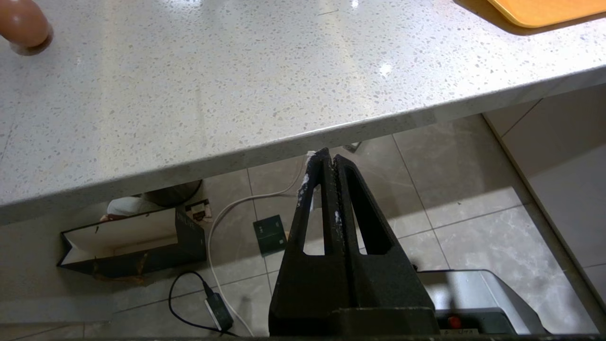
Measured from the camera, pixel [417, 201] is 1.164 meters away.
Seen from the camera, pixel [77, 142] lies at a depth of 0.305 meters.
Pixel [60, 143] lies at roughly 0.305 meters from the camera.
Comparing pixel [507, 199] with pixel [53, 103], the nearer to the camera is pixel [53, 103].
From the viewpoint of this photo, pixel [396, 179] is 1.208 meters away.
